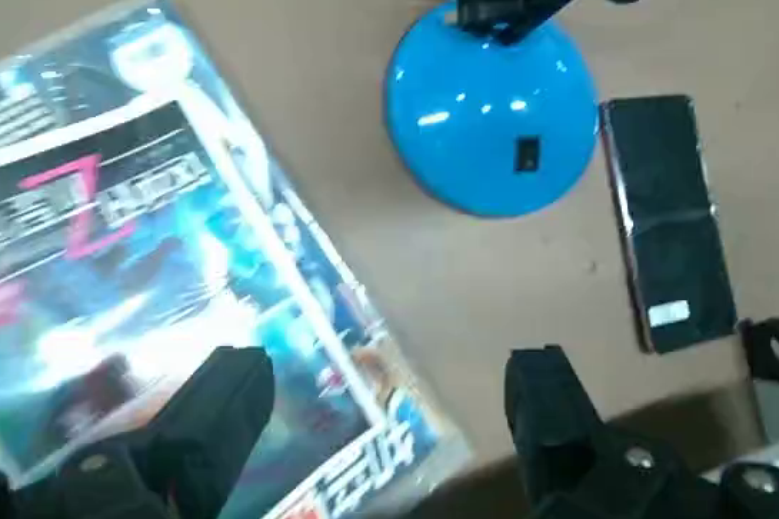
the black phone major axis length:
6.5 inches
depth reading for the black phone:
14.5 inches
